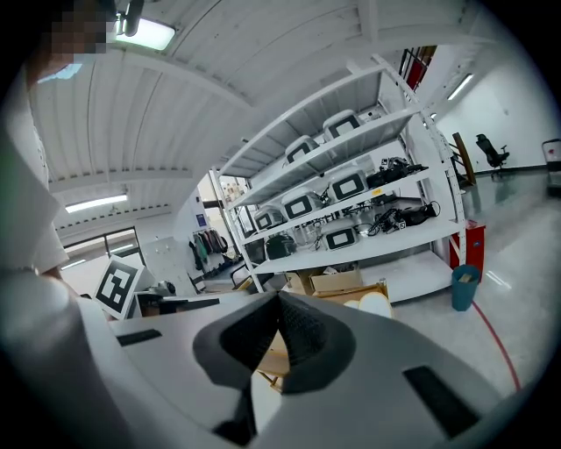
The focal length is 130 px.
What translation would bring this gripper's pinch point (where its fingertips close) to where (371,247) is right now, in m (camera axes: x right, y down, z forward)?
(0.712, 0.099, 0.788)

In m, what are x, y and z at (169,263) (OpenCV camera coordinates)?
(-2.861, 0.928, 2.824)

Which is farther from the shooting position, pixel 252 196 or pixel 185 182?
pixel 185 182

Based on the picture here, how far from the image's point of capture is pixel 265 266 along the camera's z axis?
1.485 metres

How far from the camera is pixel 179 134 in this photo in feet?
4.873

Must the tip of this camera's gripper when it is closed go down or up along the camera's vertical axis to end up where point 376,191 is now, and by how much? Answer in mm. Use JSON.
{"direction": "up", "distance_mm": 285}

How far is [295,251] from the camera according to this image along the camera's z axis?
1589 mm

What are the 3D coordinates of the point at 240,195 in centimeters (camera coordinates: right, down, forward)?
(-41.0, -33.9, 135.6)

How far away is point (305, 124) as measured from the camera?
108.8 cm

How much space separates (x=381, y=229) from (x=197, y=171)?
3313mm

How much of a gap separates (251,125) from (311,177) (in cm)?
136.4

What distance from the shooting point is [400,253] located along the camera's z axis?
1.152m

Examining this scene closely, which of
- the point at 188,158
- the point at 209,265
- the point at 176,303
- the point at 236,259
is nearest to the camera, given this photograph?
the point at 176,303

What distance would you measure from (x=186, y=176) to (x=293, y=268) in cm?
279.8

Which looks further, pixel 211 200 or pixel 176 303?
pixel 211 200

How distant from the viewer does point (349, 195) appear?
0.972 metres

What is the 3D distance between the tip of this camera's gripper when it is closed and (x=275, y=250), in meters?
1.472

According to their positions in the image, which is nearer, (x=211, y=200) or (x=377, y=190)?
(x=377, y=190)

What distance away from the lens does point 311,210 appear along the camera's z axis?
107.9 cm

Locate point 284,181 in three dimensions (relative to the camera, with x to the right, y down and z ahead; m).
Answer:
(0.053, -0.486, 1.330)

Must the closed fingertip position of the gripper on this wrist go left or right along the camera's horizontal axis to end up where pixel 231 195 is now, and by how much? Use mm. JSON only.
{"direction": "left", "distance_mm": 519}

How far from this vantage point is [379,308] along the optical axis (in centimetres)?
30.9

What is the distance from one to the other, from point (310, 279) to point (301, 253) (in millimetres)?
359

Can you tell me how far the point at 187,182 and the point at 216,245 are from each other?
2.145 m

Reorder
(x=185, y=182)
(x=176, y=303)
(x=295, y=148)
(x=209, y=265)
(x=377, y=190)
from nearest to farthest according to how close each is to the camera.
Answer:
1. (x=176, y=303)
2. (x=377, y=190)
3. (x=295, y=148)
4. (x=185, y=182)
5. (x=209, y=265)

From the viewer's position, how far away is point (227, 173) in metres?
1.485

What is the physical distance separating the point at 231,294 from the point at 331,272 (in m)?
1.133
